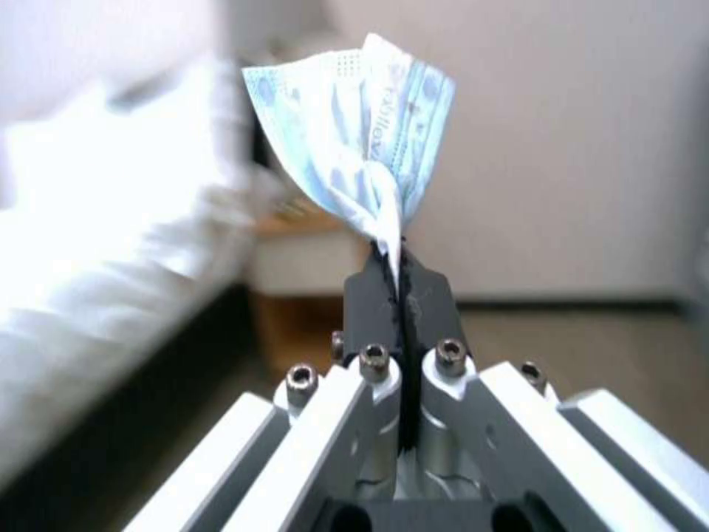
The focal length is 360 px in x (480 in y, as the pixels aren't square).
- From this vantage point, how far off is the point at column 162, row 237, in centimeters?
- 86.7 cm
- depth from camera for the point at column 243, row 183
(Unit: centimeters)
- 125.1 cm
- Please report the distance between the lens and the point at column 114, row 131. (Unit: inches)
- 56.5 in
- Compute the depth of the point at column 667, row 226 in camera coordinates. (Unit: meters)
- 1.002 m
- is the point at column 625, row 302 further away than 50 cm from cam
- yes
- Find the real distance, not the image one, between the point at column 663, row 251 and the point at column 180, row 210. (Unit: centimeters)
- 131.5 cm
